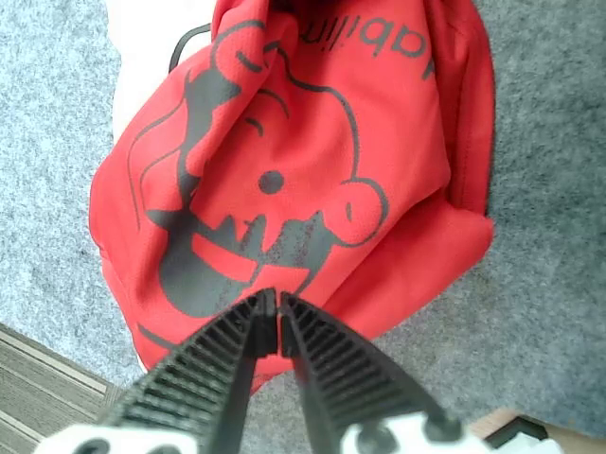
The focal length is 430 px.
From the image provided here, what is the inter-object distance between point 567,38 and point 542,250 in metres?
0.10

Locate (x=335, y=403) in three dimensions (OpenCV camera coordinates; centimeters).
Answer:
(0.7, 3.5, 8.5)

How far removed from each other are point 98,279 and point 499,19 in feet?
0.92

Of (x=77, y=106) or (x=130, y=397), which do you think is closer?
(x=130, y=397)

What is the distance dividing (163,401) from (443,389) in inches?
7.05

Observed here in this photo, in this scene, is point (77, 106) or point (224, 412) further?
point (77, 106)

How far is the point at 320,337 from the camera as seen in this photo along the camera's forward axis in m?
0.11

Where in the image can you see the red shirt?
(285, 170)

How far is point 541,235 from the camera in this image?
0.683ft

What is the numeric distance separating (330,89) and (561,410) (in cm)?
18.9

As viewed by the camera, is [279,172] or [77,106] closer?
[279,172]

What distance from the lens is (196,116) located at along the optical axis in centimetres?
15.5

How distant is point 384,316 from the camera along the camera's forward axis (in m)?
0.18

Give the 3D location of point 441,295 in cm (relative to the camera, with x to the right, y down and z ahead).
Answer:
(7.3, 3.5, 22.4)

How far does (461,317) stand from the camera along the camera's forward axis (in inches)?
8.70

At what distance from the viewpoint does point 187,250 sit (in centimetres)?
17.4

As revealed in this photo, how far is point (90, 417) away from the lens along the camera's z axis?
1128mm

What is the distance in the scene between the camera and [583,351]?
0.675 ft
